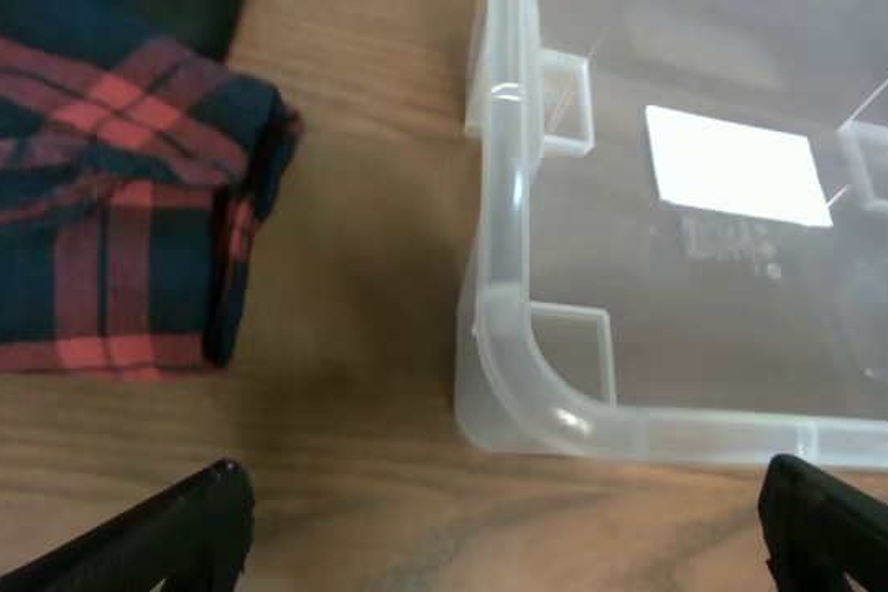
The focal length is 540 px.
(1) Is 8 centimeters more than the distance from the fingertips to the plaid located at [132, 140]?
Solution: No
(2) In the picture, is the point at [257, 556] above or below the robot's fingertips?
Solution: Below
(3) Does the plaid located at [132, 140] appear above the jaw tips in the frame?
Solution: Yes
